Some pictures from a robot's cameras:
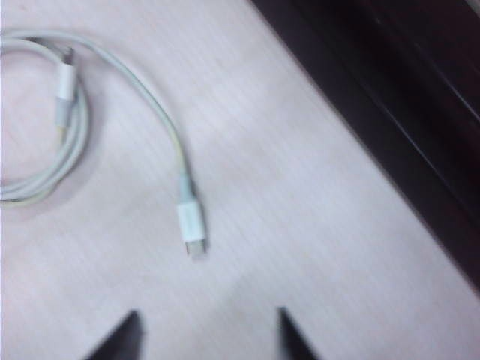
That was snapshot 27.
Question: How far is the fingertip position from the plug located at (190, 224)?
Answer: 0.059 m.

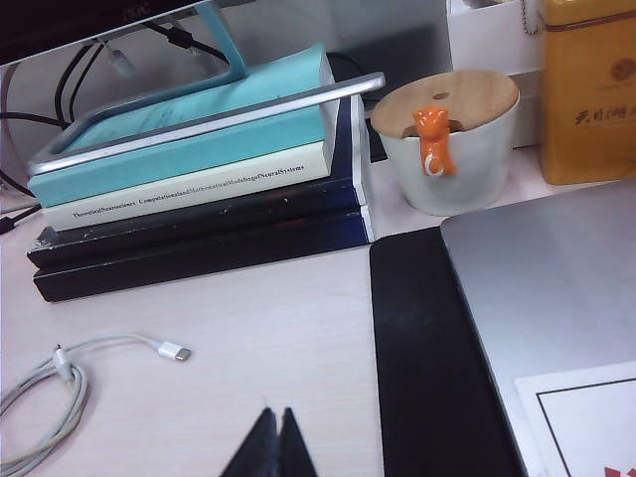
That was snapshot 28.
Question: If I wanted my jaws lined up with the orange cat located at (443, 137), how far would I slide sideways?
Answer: Right by 0.081 m.

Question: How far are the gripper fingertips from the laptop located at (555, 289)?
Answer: 0.190 m.

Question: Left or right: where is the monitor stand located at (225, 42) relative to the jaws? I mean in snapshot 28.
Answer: Left.

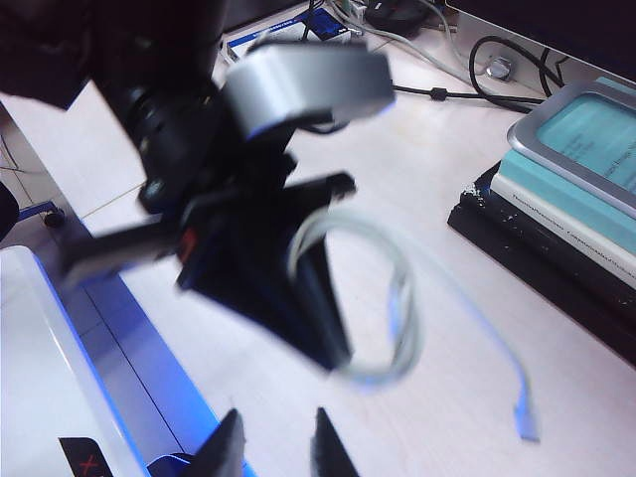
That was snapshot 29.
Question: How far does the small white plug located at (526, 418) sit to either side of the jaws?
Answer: Right by 0.181 m.

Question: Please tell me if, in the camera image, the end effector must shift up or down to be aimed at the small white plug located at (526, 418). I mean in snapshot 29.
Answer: Down.

